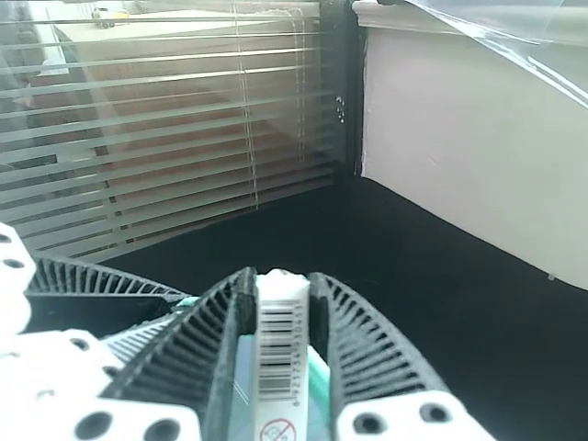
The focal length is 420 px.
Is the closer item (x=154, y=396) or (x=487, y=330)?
(x=154, y=396)

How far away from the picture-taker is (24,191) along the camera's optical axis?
1.824 ft

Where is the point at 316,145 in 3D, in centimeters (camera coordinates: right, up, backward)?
(4.8, 13.1, -77.4)

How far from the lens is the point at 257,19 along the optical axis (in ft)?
2.062

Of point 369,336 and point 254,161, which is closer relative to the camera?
point 369,336

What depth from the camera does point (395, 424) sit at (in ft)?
0.246

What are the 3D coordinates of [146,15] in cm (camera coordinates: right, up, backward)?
(-19.0, 26.5, -55.2)

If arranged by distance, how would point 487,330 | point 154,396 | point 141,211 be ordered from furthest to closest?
1. point 141,211
2. point 487,330
3. point 154,396

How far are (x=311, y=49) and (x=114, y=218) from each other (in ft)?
1.365

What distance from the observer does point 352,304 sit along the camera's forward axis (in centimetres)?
11.2

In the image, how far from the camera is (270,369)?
0.126 meters

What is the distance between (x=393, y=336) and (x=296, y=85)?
0.651m

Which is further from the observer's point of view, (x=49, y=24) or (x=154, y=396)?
(x=49, y=24)

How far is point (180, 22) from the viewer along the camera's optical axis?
57.5 cm

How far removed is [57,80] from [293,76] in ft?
1.138

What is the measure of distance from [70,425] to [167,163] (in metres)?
0.601

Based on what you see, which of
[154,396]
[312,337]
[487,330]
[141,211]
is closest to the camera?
[154,396]

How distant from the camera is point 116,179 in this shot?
2.003 ft

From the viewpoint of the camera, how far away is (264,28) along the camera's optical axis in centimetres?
63.8

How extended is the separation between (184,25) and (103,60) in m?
0.119

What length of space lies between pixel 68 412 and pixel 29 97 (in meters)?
0.561

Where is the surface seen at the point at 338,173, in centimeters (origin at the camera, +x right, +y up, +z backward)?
(9.4, 8.4, -81.5)

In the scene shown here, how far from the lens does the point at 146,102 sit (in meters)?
0.592
